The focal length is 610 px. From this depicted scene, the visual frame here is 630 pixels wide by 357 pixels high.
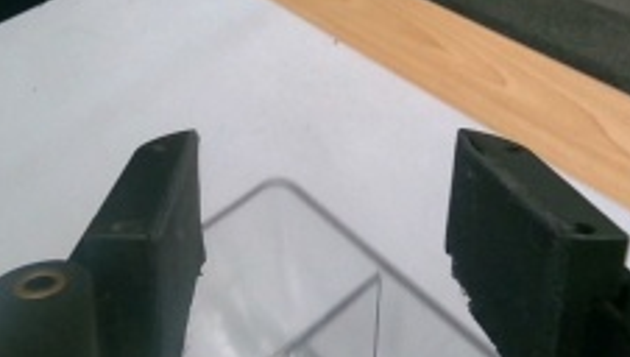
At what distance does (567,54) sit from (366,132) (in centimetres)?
124.0

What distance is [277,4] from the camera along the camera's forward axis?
0.42 metres

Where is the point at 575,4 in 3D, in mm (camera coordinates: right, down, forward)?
(653, -440, 1547)

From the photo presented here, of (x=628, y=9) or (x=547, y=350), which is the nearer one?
(x=547, y=350)

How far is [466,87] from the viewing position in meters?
0.38

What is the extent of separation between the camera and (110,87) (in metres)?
0.37

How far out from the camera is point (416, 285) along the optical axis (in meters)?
0.27

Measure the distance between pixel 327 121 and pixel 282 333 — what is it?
0.427 feet

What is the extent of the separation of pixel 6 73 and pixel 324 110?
0.704ft

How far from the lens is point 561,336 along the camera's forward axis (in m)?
0.08

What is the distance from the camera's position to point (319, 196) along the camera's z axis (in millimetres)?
308

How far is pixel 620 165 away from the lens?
1.094ft

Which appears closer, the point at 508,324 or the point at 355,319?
the point at 508,324

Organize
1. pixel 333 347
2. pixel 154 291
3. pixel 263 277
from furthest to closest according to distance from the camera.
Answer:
pixel 263 277 > pixel 333 347 > pixel 154 291

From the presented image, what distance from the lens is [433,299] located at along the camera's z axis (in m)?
0.27

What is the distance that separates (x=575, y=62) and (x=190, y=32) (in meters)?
1.21

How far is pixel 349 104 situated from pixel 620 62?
125.1cm

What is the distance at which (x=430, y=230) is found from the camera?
0.962 feet

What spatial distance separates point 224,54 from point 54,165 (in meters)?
0.13

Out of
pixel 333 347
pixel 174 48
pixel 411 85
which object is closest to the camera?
pixel 333 347

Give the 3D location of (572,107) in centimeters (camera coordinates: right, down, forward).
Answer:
(15.1, -4.2, 36.6)

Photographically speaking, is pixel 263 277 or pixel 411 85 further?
pixel 411 85

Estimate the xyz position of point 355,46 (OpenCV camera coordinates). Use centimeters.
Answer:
(2.7, -9.1, 41.5)
